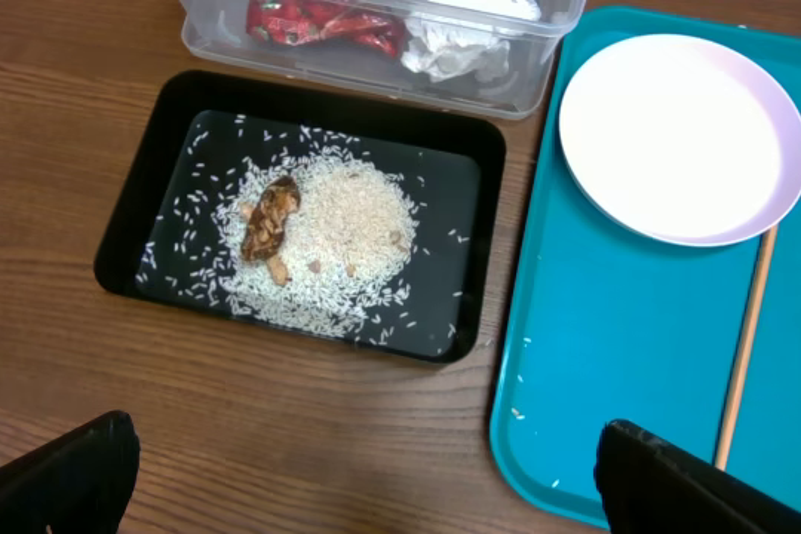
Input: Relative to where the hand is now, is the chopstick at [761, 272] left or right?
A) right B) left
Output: A
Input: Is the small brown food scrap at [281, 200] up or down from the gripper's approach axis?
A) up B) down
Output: B
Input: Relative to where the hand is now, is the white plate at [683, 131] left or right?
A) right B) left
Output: A
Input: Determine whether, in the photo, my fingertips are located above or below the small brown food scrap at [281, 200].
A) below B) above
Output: A
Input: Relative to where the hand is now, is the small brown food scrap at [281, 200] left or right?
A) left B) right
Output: A
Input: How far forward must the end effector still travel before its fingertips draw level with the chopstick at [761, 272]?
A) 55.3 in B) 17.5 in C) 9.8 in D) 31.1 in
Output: C
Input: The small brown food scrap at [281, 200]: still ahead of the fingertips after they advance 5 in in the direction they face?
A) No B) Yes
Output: B
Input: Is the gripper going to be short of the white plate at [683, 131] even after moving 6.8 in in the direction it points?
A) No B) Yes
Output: B
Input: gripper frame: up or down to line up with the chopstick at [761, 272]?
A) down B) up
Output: A
